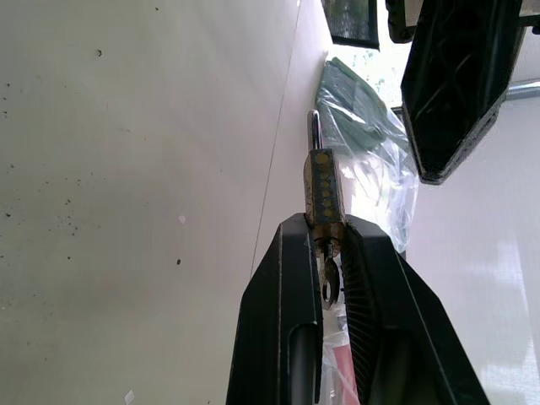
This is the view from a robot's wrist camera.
Less than 200 mm between the lens and the key at 329,283?

Yes.

Distance of the surface at 167,128 from the lens?

190 mm.

The key at 329,283 from the surface at 28,72, distance?

131 mm.

Which is farther from the spot the photo was taken from, the surface at 286,89 or the surface at 336,57?

The surface at 336,57.

Judging from the image, how far is the surface at 118,122 from the surface at 293,226?

113 mm.

